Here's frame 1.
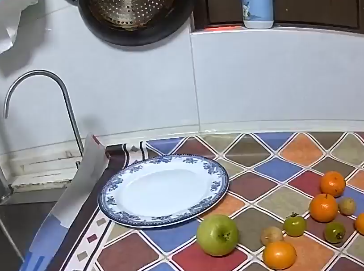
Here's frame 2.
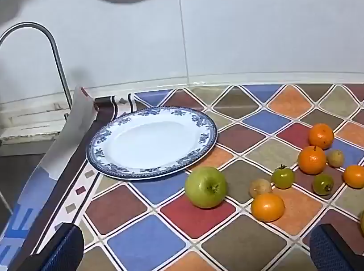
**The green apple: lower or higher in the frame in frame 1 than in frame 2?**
Lower.

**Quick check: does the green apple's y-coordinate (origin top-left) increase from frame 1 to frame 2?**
No.

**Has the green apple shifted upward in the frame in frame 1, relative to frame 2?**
No.

